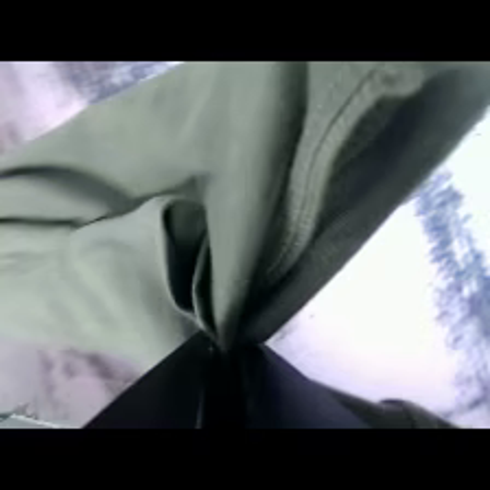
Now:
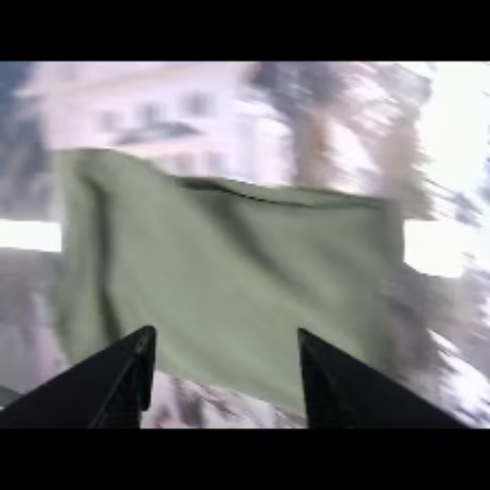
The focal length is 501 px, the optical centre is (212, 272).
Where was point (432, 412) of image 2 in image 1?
on the gripper
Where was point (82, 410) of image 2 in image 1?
on the gripper
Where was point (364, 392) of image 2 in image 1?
on the gripper
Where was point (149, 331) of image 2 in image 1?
on the gripper
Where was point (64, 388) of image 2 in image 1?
on the gripper
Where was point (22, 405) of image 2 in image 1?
on the gripper
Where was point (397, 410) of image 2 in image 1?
on the gripper
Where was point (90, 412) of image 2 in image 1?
on the gripper
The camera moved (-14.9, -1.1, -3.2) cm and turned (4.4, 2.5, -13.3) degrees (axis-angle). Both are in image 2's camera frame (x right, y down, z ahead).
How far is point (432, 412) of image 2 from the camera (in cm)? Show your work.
Same point in image 1: it moves with the camera, so can't triangulate
Estimated depth ≈ 12.8 cm
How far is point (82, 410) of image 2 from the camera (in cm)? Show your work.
Same point in image 1: it moves with the camera, so can't triangulate
Estimated depth ≈ 12.8 cm
